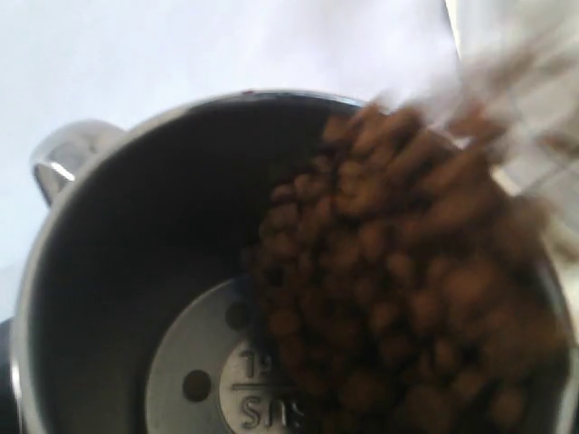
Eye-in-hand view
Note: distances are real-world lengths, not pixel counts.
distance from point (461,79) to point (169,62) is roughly 237 millimeters
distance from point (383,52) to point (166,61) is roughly 165 millimeters
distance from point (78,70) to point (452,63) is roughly 286 millimeters
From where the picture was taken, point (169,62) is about 313 millimeters away.
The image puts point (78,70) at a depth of 299 millimeters.
